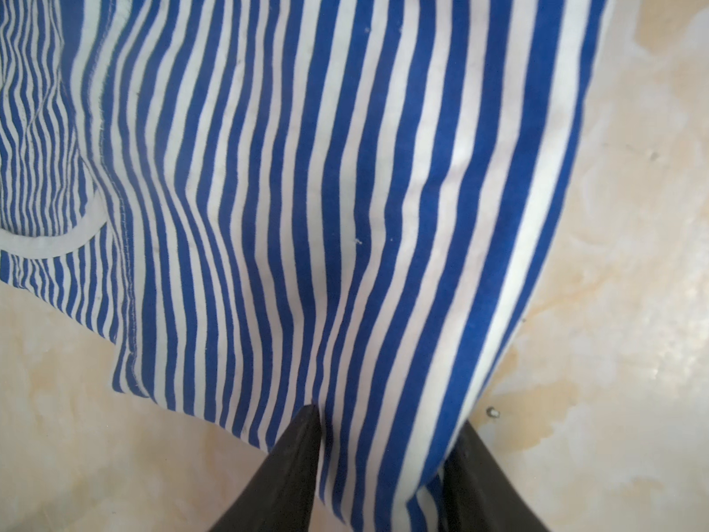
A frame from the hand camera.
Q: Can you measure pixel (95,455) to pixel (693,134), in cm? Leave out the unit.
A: 32.5
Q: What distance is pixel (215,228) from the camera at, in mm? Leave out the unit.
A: 120
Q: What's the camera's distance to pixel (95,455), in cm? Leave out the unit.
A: 21.3
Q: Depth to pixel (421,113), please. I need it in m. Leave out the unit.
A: 0.075
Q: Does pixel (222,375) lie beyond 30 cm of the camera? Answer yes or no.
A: no
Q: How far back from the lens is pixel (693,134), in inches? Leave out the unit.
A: 2.4
